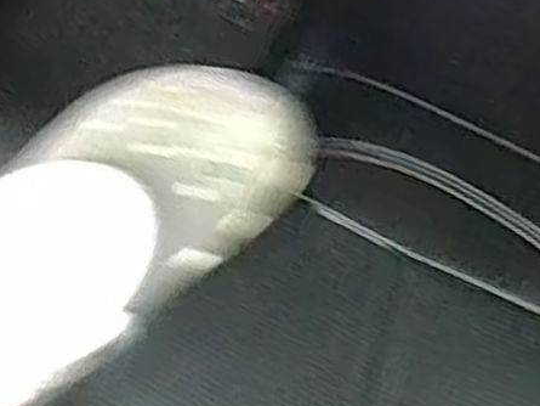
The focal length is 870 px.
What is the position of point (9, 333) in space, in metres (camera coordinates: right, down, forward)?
(-0.121, 0.060, 0.393)

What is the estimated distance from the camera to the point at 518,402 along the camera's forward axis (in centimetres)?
57.0

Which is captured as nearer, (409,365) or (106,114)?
(106,114)

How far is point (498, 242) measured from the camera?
0.625m

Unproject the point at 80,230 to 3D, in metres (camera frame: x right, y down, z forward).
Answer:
(-0.088, 0.013, 0.400)

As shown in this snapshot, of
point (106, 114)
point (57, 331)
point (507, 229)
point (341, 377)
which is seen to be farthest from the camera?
point (507, 229)

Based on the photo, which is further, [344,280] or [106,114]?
[344,280]

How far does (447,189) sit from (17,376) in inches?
13.89

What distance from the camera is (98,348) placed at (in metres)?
0.391

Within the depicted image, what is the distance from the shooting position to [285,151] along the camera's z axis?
463 millimetres

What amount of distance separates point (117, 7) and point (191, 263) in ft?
2.570

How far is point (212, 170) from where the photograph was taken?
1.485 feet

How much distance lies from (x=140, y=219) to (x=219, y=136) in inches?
3.12

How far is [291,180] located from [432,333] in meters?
0.167

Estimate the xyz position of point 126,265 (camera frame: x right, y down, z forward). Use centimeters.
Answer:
(-6.5, 2.9, 39.3)

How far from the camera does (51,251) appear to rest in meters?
0.400

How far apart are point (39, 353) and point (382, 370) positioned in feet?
0.824

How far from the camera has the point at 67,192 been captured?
40.4 centimetres

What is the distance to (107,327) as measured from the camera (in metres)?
0.392

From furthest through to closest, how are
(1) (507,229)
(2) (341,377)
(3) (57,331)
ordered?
(1) (507,229)
(2) (341,377)
(3) (57,331)

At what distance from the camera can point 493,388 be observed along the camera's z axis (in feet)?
1.869

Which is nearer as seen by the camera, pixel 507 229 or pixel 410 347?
pixel 410 347

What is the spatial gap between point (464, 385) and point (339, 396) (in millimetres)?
81
